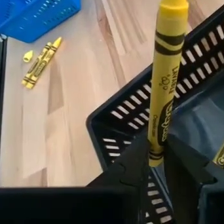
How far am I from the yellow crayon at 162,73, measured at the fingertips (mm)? 46 mm
